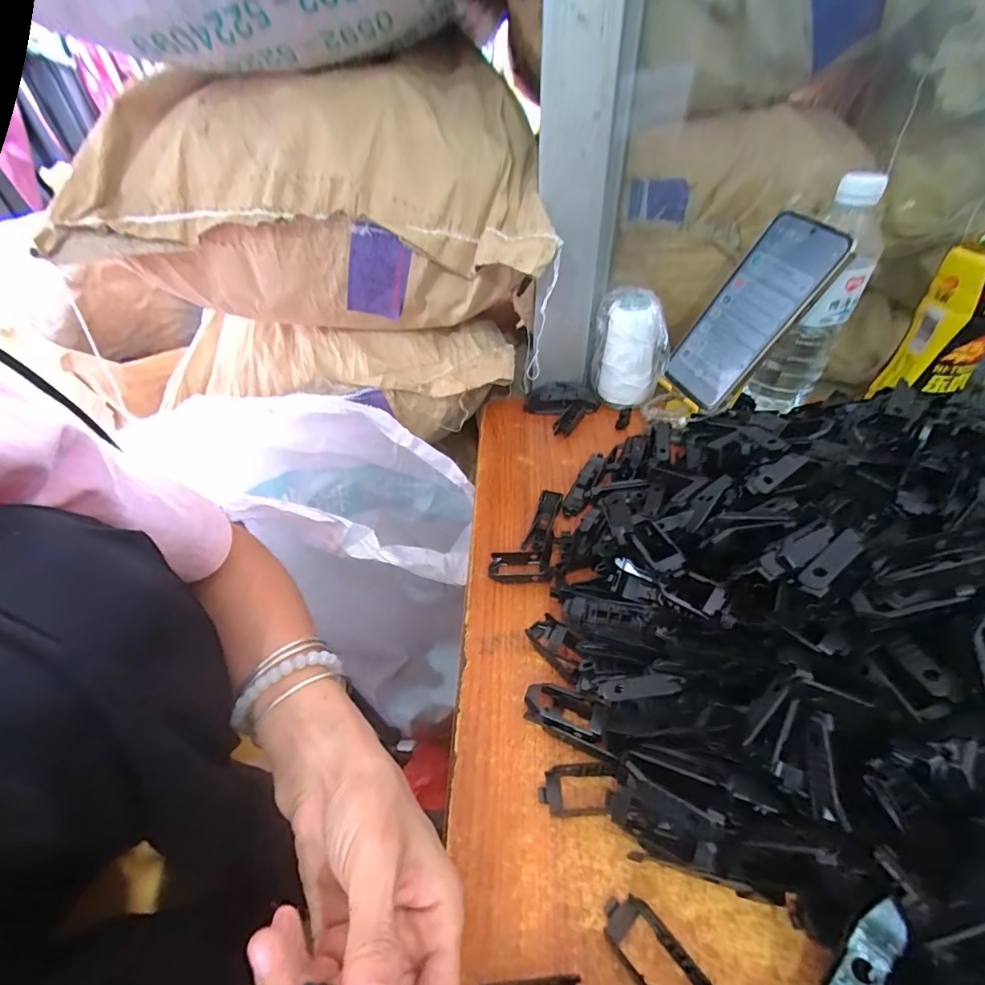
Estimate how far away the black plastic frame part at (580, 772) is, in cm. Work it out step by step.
Edge pixels: (538, 790), (610, 790)
True span parallel to the image plane ≈ 3.9 cm
Apparent span = 610 - 538 = 72 px
Focal length ≈ 470 px
Distance from the camera = focal length × true span / apparent span = 470 × 3.9 / 72 = 25.5 cm
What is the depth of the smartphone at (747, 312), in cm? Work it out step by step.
Edge pixels: (826, 224), (684, 396)
True span parallel to the image plane ≈ 20.3 cm
Apparent span = √((826 - 684)² + (396 - 224)²) = 223 px
Distance from the camera = focal length × true span / apparent span = 470 × 20.3 / 223 = 42.8 cm
